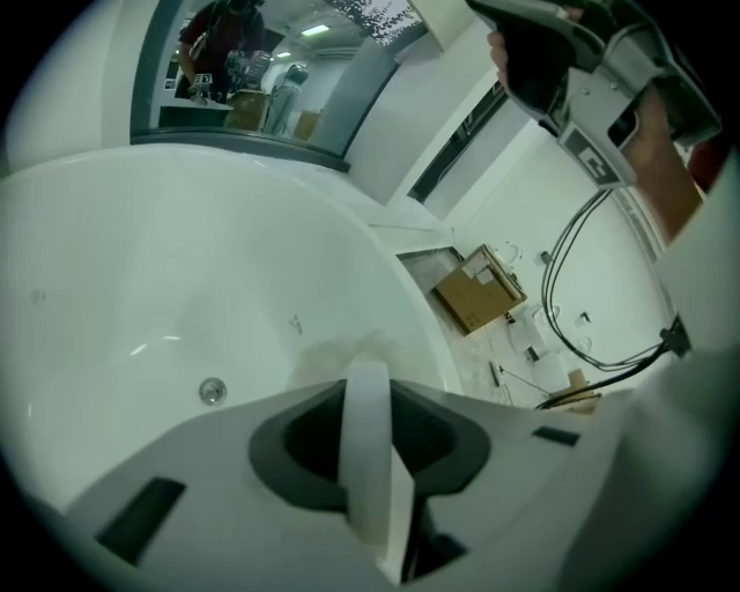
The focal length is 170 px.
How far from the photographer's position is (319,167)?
1.998 feet

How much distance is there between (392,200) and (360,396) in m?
0.74

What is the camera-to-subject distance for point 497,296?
1.00 metres

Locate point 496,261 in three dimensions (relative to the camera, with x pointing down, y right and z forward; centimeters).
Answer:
(-22.7, 83.4, 97.0)

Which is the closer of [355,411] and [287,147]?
[355,411]

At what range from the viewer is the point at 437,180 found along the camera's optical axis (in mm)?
1184

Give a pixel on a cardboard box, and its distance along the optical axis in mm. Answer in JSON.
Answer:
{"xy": [476, 291], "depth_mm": 1085}

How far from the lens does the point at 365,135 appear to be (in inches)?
24.01

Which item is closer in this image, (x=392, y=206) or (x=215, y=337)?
(x=215, y=337)

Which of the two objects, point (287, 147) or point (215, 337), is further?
point (287, 147)

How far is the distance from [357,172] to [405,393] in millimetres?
873

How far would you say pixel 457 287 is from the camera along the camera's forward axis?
1169 millimetres

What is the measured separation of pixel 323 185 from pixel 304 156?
205mm

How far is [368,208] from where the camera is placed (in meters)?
0.62

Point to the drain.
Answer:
[211,392]

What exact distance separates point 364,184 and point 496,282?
993mm

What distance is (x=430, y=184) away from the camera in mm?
1222

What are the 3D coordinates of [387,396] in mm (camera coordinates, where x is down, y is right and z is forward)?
(60, 12, 97)

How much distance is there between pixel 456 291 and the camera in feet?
3.88
